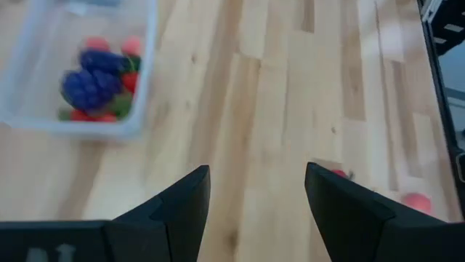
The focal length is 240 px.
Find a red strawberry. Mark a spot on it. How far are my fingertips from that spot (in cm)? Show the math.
Where the fingertips would meet: at (256, 174), depth ≈ 11.0 cm
Red strawberry: at (129, 77), depth ≈ 28.9 cm
Forward = object depth − fingertip depth = 28.9 − 11.0 = 17.9 cm
Right of the fingertips ≈ -14.0 cm
Down from the fingertips ≈ -8.8 cm
Straight-line distance = √(forward² + right² + down²) = √(17.9² + (-14.0)² + (-8.8)²) = 24.4 cm
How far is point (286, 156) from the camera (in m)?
0.322
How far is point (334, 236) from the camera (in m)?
0.080
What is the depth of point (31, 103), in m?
0.288
